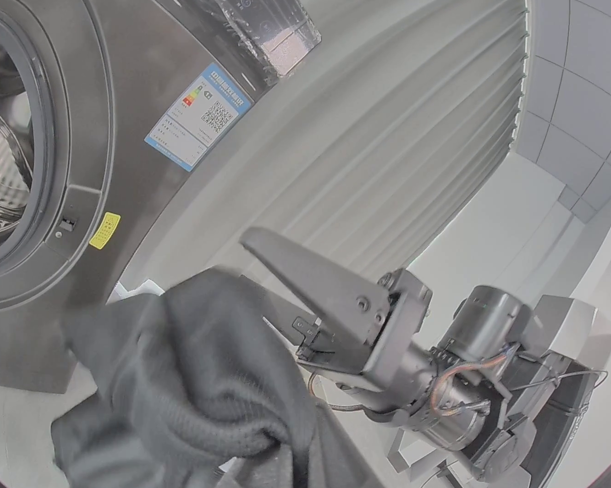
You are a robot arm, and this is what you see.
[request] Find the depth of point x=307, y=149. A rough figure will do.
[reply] 0.86 meters
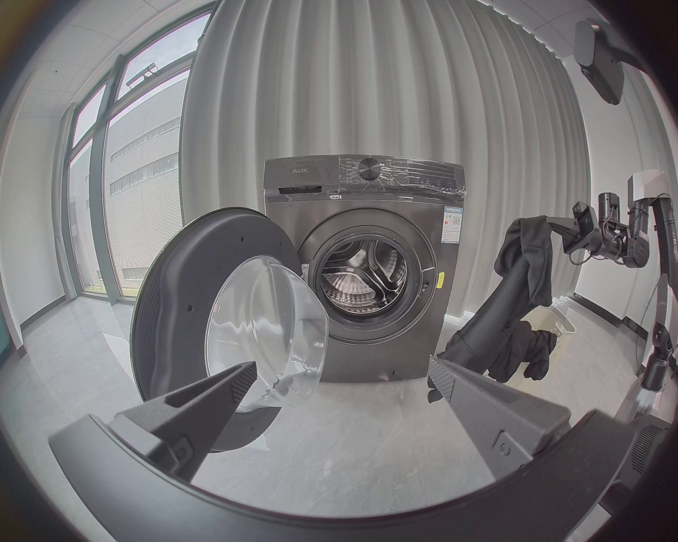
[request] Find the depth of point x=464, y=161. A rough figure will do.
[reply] 0.83 meters
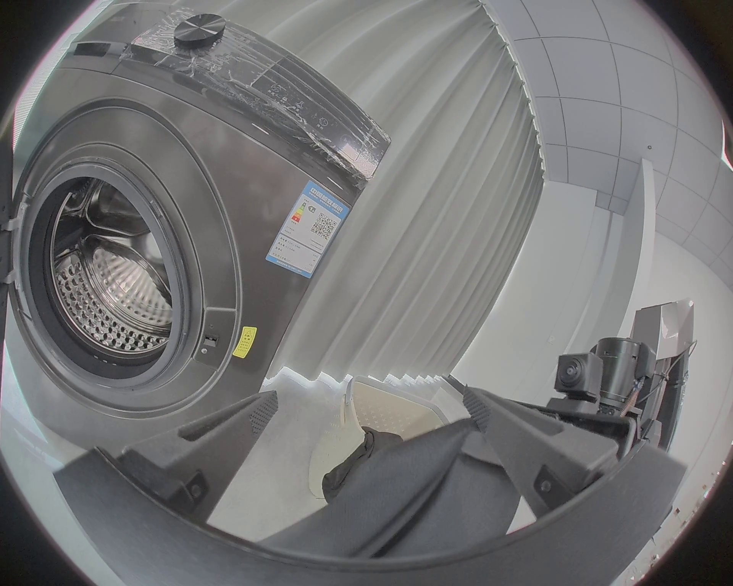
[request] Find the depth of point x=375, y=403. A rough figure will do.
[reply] 0.63 meters
